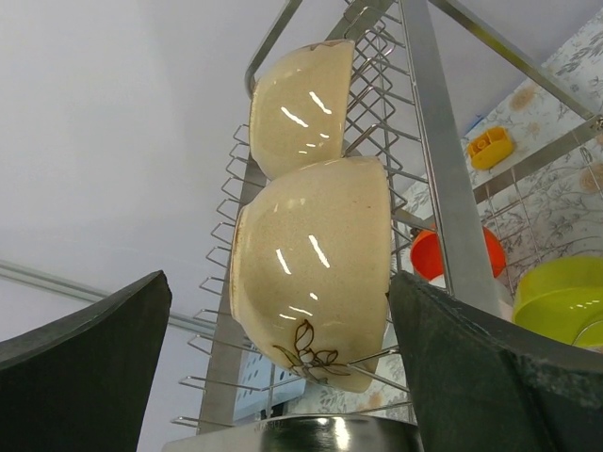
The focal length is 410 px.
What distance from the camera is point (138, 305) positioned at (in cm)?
11.6

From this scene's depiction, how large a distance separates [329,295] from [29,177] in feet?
2.587

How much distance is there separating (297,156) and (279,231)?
0.090 meters

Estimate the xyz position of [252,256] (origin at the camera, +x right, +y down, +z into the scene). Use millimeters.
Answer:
(-21, 13, 174)

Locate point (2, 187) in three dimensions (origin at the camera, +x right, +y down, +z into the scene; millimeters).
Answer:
(-573, -73, 746)

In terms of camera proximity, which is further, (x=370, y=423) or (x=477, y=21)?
(x=477, y=21)

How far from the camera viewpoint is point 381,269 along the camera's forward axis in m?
0.152

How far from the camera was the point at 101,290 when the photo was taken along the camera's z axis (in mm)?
981

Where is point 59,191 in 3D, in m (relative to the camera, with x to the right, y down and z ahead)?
(-0.468, -0.067, 0.761)

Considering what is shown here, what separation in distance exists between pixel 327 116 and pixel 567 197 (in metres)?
0.436

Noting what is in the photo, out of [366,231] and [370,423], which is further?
[366,231]

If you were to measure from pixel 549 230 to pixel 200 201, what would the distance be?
1.943ft

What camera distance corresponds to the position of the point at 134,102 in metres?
0.652

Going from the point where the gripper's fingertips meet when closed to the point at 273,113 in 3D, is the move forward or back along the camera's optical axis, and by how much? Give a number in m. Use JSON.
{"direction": "forward", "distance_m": 0.103}

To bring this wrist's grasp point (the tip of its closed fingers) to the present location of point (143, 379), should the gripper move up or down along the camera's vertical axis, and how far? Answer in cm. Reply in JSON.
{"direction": "down", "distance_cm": 2.6}

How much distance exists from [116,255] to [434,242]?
2.296ft

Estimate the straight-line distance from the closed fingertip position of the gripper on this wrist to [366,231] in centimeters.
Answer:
3.8

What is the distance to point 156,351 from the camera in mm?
132

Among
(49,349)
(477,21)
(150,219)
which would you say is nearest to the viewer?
(49,349)

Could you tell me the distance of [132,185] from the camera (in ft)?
2.521

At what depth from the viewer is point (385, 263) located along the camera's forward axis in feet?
0.503

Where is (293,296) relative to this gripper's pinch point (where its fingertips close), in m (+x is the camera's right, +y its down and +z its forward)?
(0.005, 0.008, 0.013)

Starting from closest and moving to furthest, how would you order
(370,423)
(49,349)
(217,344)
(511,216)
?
(49,349) → (370,423) → (217,344) → (511,216)

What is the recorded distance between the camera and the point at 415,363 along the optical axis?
122 mm

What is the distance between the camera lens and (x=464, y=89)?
685 millimetres

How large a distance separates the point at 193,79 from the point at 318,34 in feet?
0.671

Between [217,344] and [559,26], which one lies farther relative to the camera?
[559,26]
